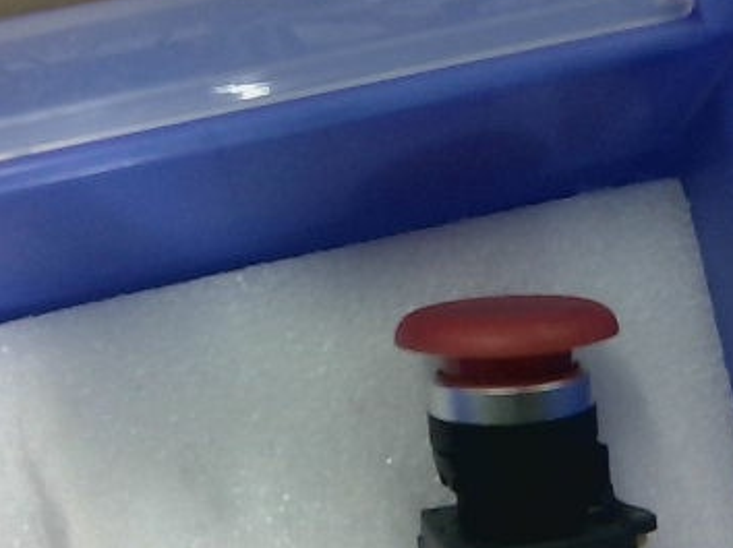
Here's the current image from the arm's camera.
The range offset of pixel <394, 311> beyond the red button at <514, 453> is 2.7 centimeters.
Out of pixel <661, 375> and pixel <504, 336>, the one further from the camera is pixel <661, 375>.
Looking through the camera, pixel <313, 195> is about 16.7 centimeters away.
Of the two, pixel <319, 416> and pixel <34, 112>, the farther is pixel <319, 416>.
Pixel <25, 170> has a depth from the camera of 14.3 centimeters.
